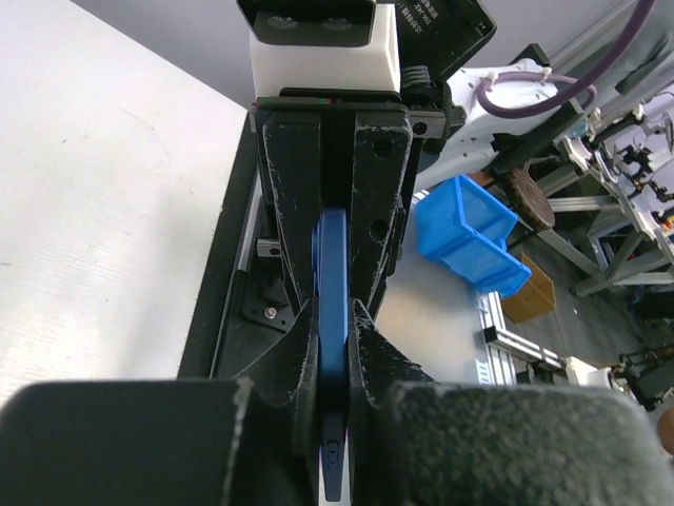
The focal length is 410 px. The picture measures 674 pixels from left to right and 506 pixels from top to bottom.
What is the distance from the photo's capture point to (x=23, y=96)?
43.2 centimetres

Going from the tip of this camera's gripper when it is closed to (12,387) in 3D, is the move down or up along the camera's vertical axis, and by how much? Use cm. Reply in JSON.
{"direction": "down", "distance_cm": 8.3}

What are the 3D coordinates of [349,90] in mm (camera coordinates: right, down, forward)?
(4, -62, 151)

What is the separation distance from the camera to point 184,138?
0.548 metres

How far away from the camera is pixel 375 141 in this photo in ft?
0.492

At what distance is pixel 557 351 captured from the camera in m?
2.862

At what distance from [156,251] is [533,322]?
284.4cm

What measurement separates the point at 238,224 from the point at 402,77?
369 mm

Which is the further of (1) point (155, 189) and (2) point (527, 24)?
(2) point (527, 24)

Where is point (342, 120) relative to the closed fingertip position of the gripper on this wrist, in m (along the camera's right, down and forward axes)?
(0.003, -0.069, 0.004)

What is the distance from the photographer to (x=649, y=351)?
414.2cm

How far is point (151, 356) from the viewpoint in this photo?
0.398 meters

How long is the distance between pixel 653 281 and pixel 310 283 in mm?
4169

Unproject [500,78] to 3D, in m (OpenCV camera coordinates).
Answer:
(0.150, -0.168, 0.380)

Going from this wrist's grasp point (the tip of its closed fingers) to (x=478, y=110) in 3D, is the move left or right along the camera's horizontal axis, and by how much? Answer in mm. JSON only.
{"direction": "right", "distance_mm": 119}

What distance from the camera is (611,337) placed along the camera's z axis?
3771 mm

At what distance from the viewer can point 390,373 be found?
3.21 inches

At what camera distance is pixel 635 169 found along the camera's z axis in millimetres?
2746

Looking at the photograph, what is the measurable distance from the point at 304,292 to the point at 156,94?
49.6cm

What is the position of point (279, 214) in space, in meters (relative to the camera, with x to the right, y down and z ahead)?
(-0.024, -0.018, 0.165)

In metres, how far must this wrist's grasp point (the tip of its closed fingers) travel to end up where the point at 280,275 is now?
0.385

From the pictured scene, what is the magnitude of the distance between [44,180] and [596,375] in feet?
3.320

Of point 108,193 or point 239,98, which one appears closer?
point 108,193

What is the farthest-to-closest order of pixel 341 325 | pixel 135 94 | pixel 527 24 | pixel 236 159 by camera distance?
pixel 527 24 → pixel 236 159 → pixel 135 94 → pixel 341 325

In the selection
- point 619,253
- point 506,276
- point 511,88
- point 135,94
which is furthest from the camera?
point 619,253

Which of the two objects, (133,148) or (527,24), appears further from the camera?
(527,24)

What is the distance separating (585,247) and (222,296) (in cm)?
411.9
